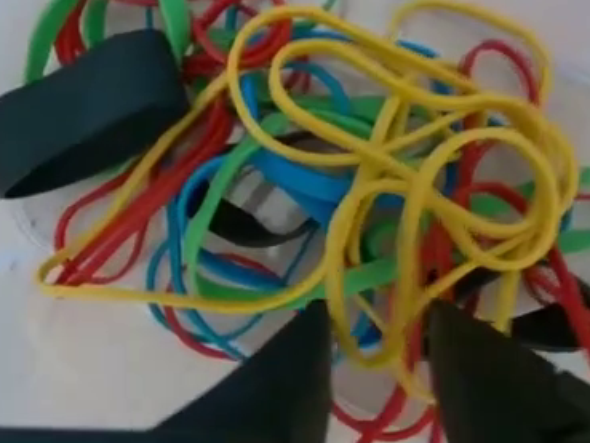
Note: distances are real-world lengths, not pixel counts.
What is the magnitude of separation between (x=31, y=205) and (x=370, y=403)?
12.0 cm

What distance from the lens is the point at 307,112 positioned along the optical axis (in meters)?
0.116

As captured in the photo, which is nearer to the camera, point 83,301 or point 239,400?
point 239,400

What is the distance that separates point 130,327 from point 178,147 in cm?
6.0

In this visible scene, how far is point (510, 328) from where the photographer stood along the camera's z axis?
0.127 m

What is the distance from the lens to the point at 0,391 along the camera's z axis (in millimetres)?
169

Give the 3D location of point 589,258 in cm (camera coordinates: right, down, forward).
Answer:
(8.6, 1.1, 14.6)

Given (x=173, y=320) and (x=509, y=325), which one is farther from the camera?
(x=173, y=320)

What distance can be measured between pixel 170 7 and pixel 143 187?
0.050 m

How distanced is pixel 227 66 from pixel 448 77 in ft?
0.167

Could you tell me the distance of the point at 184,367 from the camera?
0.162 metres

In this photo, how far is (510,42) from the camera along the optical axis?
0.144 m

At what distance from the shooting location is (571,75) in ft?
0.472

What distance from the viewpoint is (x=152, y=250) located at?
157 mm

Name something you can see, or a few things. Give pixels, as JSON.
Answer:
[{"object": "yellow band", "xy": [408, 179]}]

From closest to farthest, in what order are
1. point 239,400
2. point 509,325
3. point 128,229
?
point 239,400 → point 509,325 → point 128,229

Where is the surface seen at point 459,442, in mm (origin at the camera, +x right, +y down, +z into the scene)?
(27, 36, 83)

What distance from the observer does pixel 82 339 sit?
16.5cm
